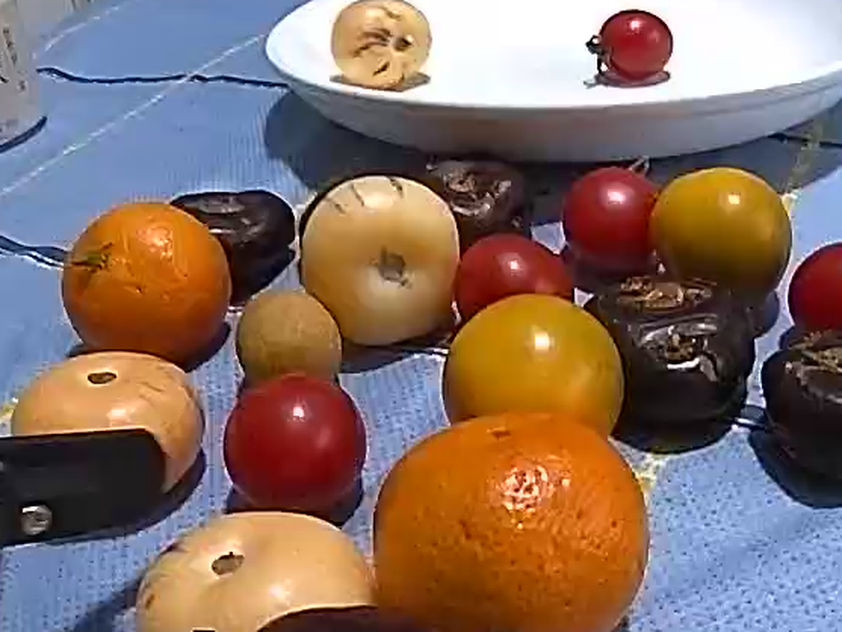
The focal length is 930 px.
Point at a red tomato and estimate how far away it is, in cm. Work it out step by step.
Pixel: (290, 448)
Endpoints: (224, 437), (365, 448)
Size in pixels = sqrt((365 - 224)**2 + (448 - 437)**2) = 141 px
True size ~ 3.0 cm
Depth = focal length * true size / size in pixels = 930 * 3.0 / 141 = 19.8 cm
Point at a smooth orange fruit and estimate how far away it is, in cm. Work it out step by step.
Pixel: (508, 523)
Endpoints: (376, 500), (646, 562)
Size in pixels = sqrt((646 - 376)**2 + (562 - 500)**2) = 277 px
True size ~ 4.5 cm
Depth = focal length * true size / size in pixels = 930 * 4.5 / 277 = 15.1 cm
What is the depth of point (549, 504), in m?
0.14
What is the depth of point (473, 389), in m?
0.18
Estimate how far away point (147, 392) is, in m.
0.20
